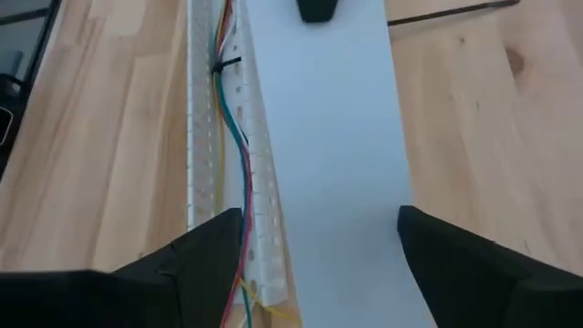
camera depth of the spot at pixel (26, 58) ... 369mm
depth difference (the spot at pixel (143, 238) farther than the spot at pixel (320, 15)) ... 145mm
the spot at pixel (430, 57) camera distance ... 247mm
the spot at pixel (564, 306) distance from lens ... 49mm
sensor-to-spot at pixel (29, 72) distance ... 360mm
